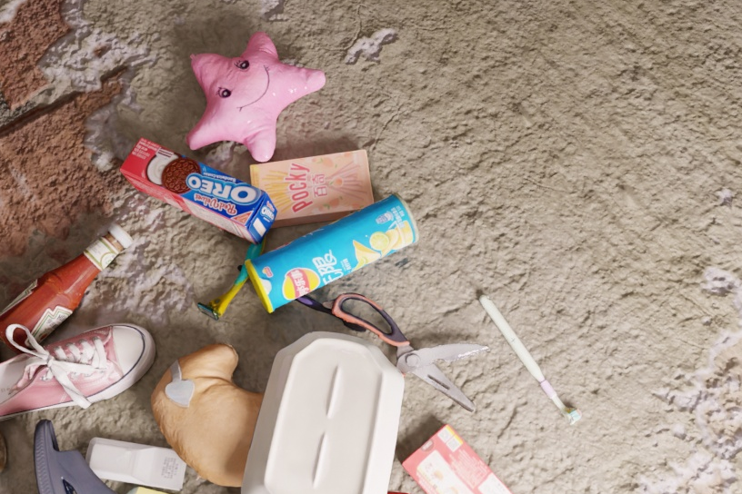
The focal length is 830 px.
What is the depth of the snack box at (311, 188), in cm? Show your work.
Edges: (251, 183), (369, 166)
True size across the view ≈ 15.7 cm
Size in the image = √((369 - 251)² + (183 - 166)²) = 119 px
Distance from the camera = focal length · true size / size in the image = 830 · 15.7 / 119 = 109.5 cm
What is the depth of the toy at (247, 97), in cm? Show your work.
Edges: (196, 80), (326, 80)
True size across the view ≈ 17.3 cm
Size in the image = 326 - 196 = 130 px
Distance from the camera = focal length · true size / size in the image = 830 · 17.3 / 130 = 110.5 cm
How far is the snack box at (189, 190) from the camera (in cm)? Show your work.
Edges: (127, 156), (273, 224)
True size across the view ≈ 20.7 cm
Size in the image = √((273 - 127)² + (224 - 156)²) = 161 px
Distance from the camera = focal length · true size / size in the image = 830 · 20.7 / 161 = 106.7 cm
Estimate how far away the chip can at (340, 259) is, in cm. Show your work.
Edges: (254, 287), (410, 212)
True size across the view ≈ 21.6 cm
Size in the image = √((410 - 254)² + (287 - 212)²) = 173 px
Distance from the camera = focal length · true size / size in the image = 830 · 21.6 / 173 = 103.6 cm
